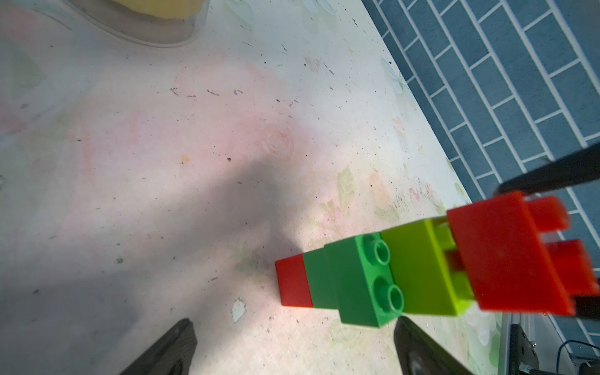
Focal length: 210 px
The TCP reaches the green brick seen at (436, 289) after a tool-frame translation of 54 mm to the right, 24 mm up and 6 mm back.
